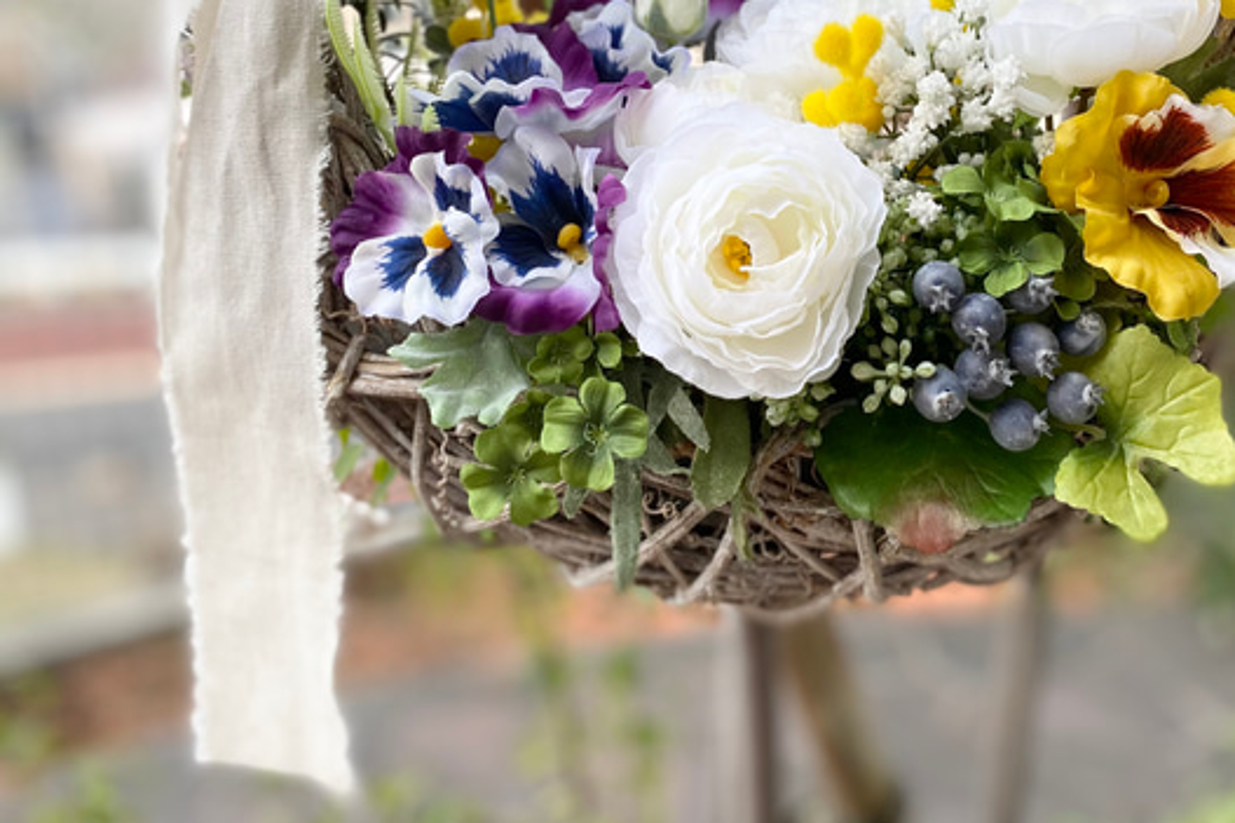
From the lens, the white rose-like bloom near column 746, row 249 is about 0.461 m away.
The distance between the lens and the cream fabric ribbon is 0.499 m.
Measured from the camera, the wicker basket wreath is 0.480 m away.
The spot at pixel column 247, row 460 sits 0.522 m from the camera.
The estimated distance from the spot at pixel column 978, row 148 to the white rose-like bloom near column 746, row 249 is 0.057 m.
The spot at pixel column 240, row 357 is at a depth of 0.508 m.
